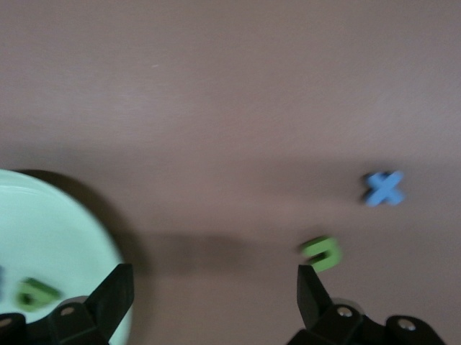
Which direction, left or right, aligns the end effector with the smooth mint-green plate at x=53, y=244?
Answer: Left.
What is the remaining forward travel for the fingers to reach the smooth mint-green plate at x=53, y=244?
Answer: 6.3 centimeters.
